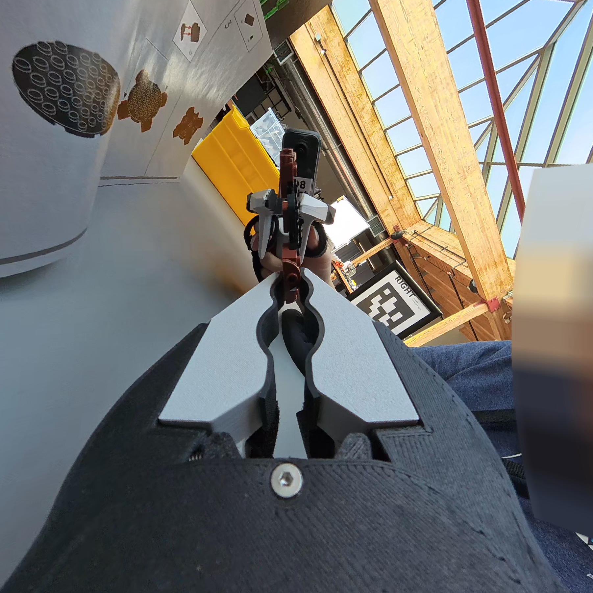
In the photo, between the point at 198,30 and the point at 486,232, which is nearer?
the point at 198,30

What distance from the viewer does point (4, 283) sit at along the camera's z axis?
0.103m

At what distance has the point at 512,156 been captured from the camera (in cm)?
392.8

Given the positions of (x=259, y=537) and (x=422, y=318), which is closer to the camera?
(x=259, y=537)

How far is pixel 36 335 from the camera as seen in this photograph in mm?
103

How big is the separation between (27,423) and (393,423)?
11.6cm

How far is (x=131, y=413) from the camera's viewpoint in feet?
0.216

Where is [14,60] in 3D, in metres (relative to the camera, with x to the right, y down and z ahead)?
(-0.084, -0.071, 0.079)

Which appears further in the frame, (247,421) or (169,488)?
(247,421)

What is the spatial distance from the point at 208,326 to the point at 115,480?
4.9 centimetres

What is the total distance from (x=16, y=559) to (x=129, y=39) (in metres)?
0.182

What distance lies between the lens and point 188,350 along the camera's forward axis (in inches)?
3.30

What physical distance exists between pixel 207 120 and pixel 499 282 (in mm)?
5893

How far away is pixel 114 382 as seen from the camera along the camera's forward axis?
12.1cm

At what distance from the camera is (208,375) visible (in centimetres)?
7.6

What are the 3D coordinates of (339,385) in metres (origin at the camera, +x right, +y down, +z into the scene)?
(0.012, 0.024, 0.073)

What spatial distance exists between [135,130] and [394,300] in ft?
3.023

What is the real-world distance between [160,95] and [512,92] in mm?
6774

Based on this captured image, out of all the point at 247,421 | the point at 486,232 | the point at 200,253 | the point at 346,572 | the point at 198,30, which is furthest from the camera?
the point at 486,232

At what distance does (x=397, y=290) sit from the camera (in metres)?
0.969

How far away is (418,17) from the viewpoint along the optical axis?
319.9cm

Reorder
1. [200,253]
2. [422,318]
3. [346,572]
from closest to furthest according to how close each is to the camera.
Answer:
1. [346,572]
2. [200,253]
3. [422,318]

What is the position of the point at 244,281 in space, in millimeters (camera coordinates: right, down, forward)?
(-67, -19, 339)
